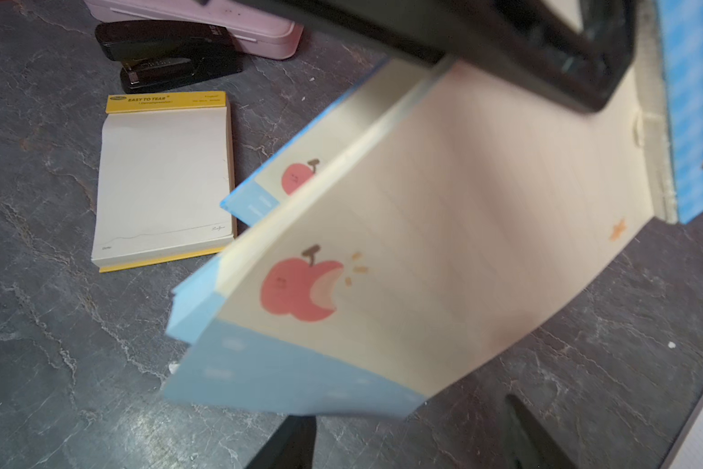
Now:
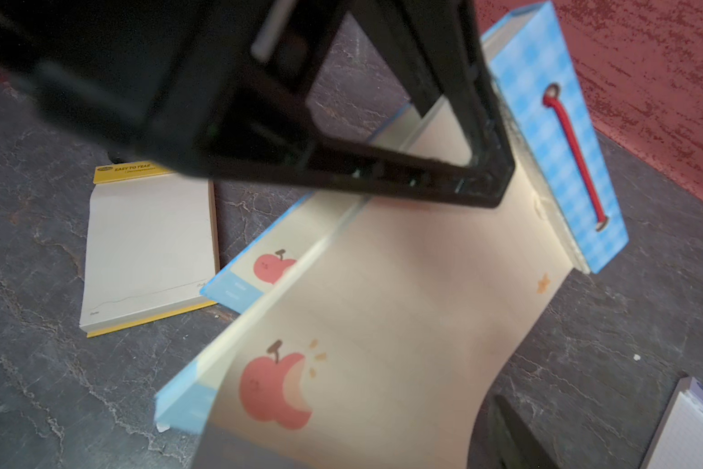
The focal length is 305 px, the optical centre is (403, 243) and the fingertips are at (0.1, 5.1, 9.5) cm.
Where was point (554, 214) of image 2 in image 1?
[658, 138]
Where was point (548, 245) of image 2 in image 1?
[633, 183]
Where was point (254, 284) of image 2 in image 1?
[280, 200]
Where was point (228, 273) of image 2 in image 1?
[251, 184]
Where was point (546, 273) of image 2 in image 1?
[624, 217]
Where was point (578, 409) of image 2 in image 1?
[605, 391]
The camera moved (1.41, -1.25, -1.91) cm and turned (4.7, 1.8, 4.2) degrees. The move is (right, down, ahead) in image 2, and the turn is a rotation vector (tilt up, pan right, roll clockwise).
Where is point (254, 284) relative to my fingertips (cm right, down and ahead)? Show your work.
Match in image 1: (280, 200)
Lens distortion: small, but non-square pixels can throw off triangulation
Estimated depth: about 11.7 cm
Right of the camera = (x - centre x) * depth / focal length = (254 - 403) * 11.7 / 305 = -5.7 cm
Down from the camera = (y - centre y) * depth / focal length = (284 - 243) * 11.7 / 305 = 1.6 cm
Offset = (right, down, depth) - fingertips = (-5.7, 1.6, 11.7) - (0.1, 5.1, 9.5) = (-5.8, -3.5, 2.2) cm
Is that point where the fingertips would close? no
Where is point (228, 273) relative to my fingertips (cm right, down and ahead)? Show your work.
Match in image 1: (251, 184)
Lens distortion: small, but non-square pixels can throw off triangulation
Estimated depth: about 11.6 cm
Right of the camera = (x - centre x) * depth / focal length = (228 - 403) * 11.6 / 305 = -6.7 cm
Down from the camera = (y - centre y) * depth / focal length = (273 - 243) * 11.6 / 305 = 1.1 cm
Offset = (right, down, depth) - fingertips = (-6.7, 1.1, 11.6) - (0.1, 5.1, 9.5) = (-6.8, -4.0, 2.1) cm
Is that point where the fingertips would close? no
